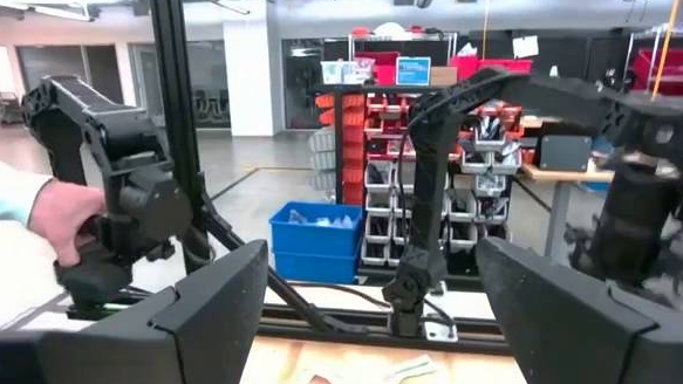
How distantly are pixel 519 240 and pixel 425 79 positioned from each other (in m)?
1.734

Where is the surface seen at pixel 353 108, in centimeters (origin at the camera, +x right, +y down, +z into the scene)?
(7.8, -56.1, 253.3)

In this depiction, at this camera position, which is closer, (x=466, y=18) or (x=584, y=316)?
(x=584, y=316)

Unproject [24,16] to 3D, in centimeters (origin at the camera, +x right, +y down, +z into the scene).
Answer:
(-418.4, -230.9, 484.0)

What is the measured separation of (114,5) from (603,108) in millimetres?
6210

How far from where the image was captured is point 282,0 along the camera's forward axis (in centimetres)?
550.5

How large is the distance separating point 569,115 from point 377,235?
2.037 meters

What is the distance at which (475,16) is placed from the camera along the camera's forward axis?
5.113 meters

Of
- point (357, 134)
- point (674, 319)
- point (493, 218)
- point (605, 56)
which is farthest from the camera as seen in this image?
point (605, 56)

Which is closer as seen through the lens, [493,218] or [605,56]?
[493,218]

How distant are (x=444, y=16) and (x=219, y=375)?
230.13 inches

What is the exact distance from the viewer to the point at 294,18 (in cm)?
553.0

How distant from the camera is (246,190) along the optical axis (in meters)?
4.285

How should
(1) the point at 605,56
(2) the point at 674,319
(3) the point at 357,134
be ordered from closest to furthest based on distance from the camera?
(2) the point at 674,319, (3) the point at 357,134, (1) the point at 605,56

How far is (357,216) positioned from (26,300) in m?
2.116

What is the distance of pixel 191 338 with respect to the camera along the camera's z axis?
62 mm

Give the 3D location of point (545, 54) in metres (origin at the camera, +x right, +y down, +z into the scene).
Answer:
(2.726, -1.841, 5.047)

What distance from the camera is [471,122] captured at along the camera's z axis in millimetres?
2223

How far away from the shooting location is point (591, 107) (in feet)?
1.355

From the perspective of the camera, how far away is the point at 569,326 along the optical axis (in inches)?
2.80

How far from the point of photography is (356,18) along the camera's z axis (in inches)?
212.41

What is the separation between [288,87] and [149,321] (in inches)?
234.42

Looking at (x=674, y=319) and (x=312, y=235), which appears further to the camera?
(x=312, y=235)
